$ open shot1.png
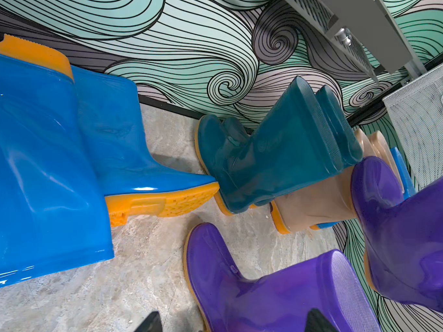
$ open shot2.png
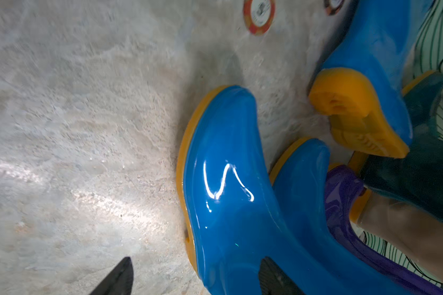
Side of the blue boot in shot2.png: right.
